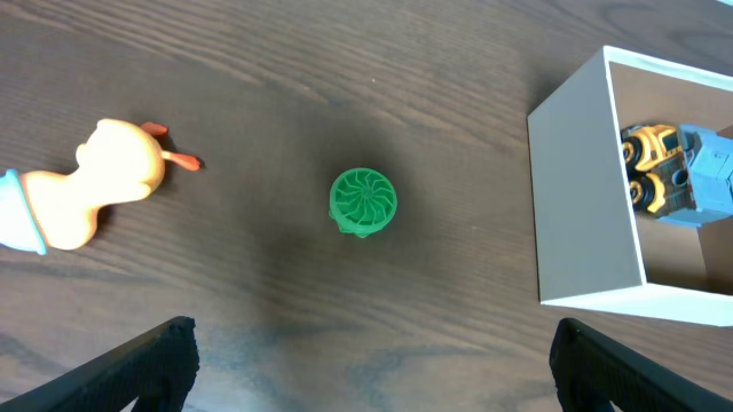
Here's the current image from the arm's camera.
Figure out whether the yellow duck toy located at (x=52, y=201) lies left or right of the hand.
Left!

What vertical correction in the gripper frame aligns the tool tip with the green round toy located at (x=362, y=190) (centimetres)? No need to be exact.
Go 4cm down.

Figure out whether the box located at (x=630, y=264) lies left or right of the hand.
Right!

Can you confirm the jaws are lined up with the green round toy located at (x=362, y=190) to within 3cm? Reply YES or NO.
NO

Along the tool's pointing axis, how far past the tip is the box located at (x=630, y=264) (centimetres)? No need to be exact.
Estimated 12cm.

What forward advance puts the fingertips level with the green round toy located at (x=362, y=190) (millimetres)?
Approximately 189mm.

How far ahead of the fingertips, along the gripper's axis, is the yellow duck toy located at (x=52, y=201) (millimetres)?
132mm ahead.

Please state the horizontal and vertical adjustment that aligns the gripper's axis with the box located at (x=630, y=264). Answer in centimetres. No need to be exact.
Go 16cm right and 6cm down.

